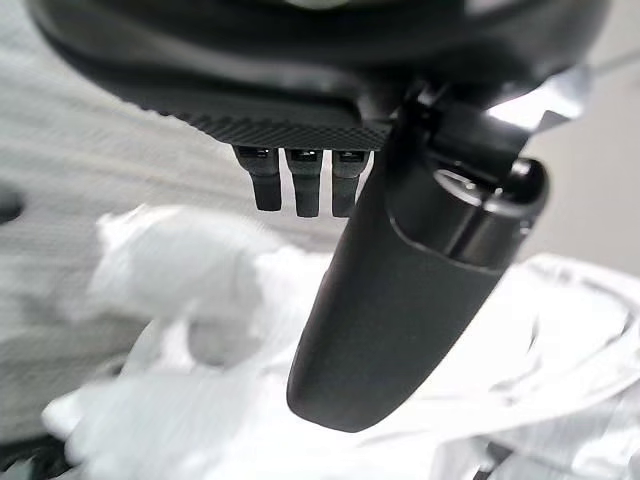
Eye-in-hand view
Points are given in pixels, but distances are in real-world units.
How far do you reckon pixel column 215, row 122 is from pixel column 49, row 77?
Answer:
The distance is about 0.671 meters.
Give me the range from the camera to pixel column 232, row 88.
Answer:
Roughly 0.048 meters from the viewpoint.
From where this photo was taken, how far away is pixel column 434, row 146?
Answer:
Around 0.047 meters.
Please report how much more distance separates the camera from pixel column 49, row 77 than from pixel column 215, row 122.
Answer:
Close to 0.432 meters.
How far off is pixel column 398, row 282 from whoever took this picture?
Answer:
Maybe 0.050 meters.
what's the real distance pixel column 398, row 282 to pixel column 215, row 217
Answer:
Straight line: 0.247 meters.
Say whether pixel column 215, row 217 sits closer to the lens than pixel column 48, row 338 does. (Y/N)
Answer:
Y.
